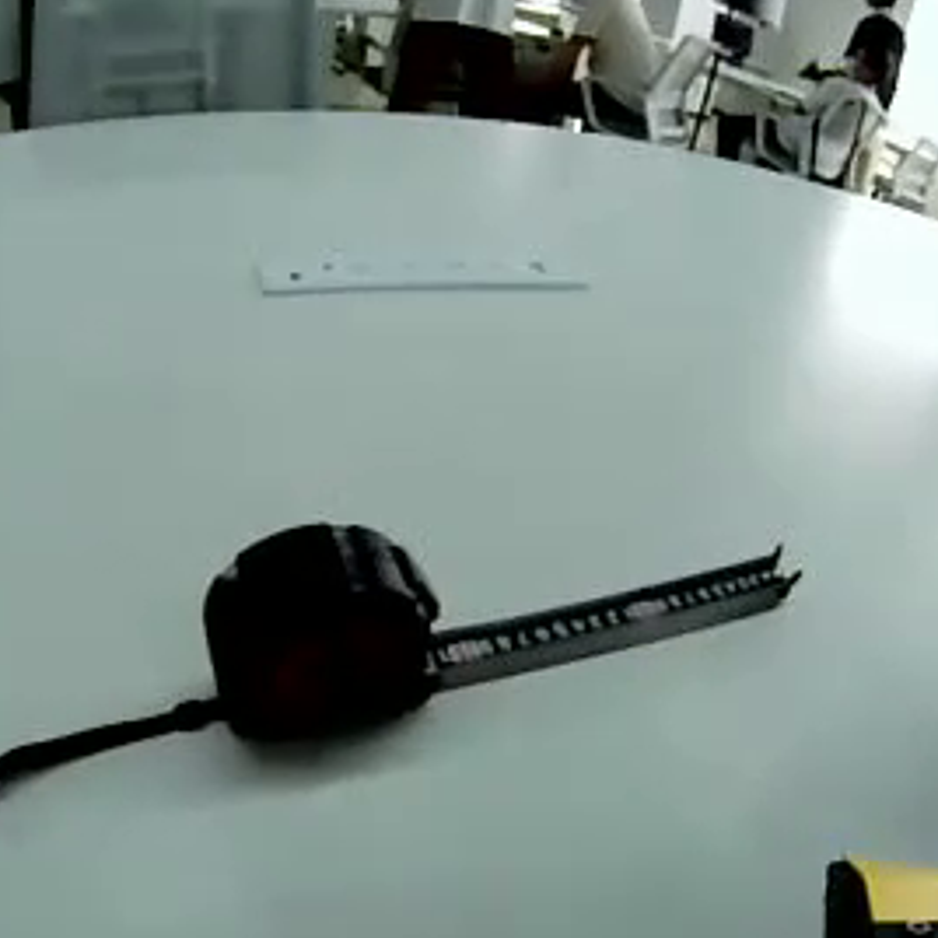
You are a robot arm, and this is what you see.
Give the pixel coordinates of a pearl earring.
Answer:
Not in the image.
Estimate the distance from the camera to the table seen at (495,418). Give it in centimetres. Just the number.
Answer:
45.2
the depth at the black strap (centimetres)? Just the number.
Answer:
25.2
